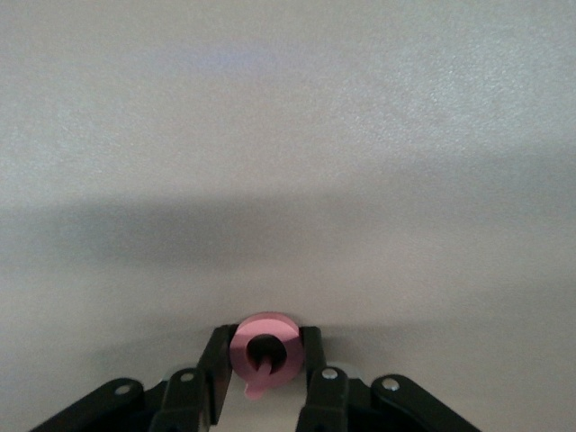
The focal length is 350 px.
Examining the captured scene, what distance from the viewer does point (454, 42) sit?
13.0 cm

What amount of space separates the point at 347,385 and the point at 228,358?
0.191 feet

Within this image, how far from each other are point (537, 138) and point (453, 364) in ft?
0.33

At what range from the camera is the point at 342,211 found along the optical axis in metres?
0.14

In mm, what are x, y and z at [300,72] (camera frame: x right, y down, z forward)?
(4, -56, 134)

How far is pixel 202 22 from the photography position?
0.13 metres

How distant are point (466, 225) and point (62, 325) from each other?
0.597 feet

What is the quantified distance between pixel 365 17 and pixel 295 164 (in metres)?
0.06

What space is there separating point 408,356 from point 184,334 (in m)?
0.10

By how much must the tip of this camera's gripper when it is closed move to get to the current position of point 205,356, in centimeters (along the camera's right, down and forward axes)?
(-2.1, -0.7, -3.2)

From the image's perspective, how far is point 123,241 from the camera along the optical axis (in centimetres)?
14.9

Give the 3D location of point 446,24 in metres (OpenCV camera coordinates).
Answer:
(0.059, -0.072, 0.129)

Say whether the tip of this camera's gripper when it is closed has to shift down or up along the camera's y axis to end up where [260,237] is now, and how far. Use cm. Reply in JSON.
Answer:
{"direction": "up", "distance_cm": 5.2}

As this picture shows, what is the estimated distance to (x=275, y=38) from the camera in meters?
0.13

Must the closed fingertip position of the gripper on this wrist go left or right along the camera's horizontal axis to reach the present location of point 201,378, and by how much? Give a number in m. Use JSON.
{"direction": "left", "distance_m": 0.018}

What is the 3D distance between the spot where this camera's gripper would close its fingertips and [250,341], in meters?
0.01

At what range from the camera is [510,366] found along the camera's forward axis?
149 millimetres

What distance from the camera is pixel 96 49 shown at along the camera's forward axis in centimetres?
13.7

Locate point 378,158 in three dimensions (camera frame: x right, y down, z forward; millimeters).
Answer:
(35, -23, 138)

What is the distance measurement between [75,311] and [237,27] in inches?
5.54

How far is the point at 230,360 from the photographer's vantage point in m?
0.15

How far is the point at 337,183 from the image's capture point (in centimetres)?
14.0
